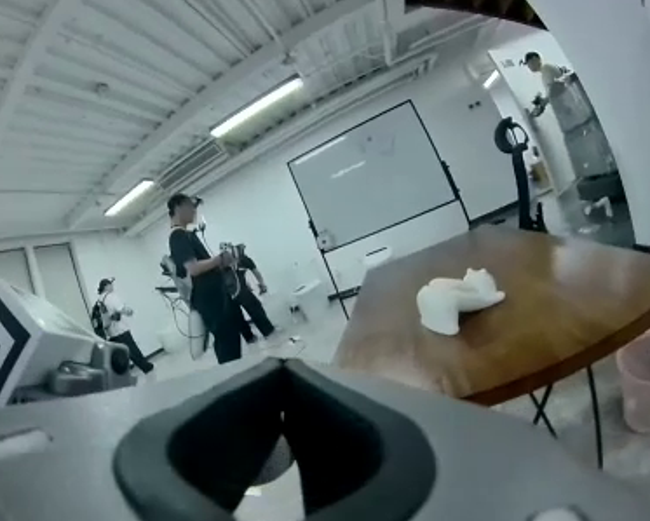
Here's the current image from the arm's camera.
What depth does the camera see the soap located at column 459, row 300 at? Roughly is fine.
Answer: Its depth is about 44 centimeters.
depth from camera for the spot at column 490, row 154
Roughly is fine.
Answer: It's about 320 centimeters away.
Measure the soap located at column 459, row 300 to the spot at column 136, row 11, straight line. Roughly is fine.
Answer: About 244 centimeters, straight-line.
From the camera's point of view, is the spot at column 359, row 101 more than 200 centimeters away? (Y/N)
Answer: Y.
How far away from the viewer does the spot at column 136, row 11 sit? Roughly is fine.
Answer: 106 centimeters or so.
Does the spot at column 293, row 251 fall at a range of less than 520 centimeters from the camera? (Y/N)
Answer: Y.
